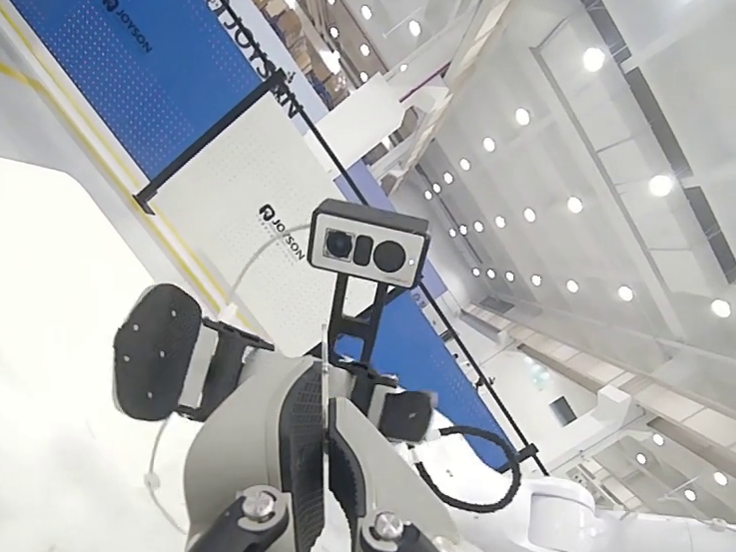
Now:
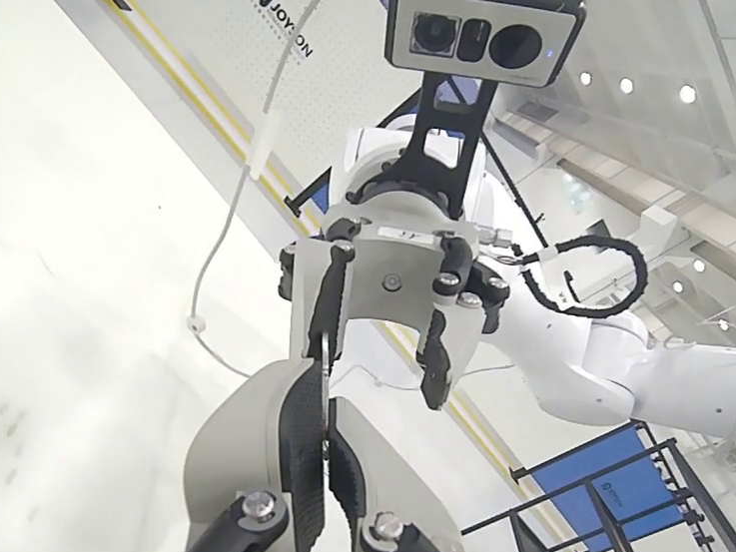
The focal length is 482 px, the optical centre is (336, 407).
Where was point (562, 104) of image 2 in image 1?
[518, 299]
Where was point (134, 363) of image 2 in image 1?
[151, 517]
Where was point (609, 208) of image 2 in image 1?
[568, 386]
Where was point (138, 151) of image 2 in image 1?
hidden
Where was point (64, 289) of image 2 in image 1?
[104, 453]
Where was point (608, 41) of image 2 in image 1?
[554, 252]
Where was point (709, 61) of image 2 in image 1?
[641, 267]
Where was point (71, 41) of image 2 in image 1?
[125, 258]
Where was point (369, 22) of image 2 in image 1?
hidden
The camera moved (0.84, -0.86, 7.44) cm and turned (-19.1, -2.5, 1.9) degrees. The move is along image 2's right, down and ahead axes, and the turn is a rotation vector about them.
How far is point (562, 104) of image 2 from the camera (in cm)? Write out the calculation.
Match in image 1: (518, 299)
Lens distortion: too large to triangulate
Estimated depth ≈ 610.6 cm
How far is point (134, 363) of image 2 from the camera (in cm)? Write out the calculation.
Match in image 1: (151, 517)
Lens distortion: small
Corrected for the turn = (151, 517) rotated by (19.1, 2.5, -1.9) degrees = (179, 359)
Parallax in x = 179 − 134 = 45 px
Pixels from centre = 179 − 336 = -157 px
Depth = (focal length × move right − pixels from centre × move ahead) ÷ parallax = (482 × 0.84 − (-157) × 7.44) ÷ 45 = (404.88 − (-1168.08)) ÷ 45 = 1572.96 ÷ 45 = 35.0 cm
